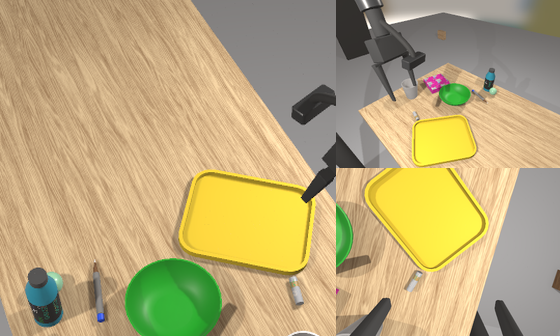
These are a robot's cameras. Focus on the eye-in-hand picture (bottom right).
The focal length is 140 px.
- Camera distance of the spot at pixel (432, 289)?
- The camera is 0.347 metres from the spot at pixel (432, 289).
- For this image, determine the depth of the spot at pixel (336, 331).
- Roughly 0.350 metres.
- Let me know the depth of the tray at pixel (427, 213).
- 0.326 metres or so.
- In this picture, how far from the camera is the battery at pixel (414, 281)?
- About 0.329 metres.
- What's the distance to the spot at pixel (530, 254) from the camera position?
- About 1.222 metres.
- How far do you reckon the tray at pixel (427, 213) is from the battery at pixel (414, 281)?
- approx 0.157 metres
- The spot at pixel (380, 193) closer than 0.2 metres to the lens?
- no
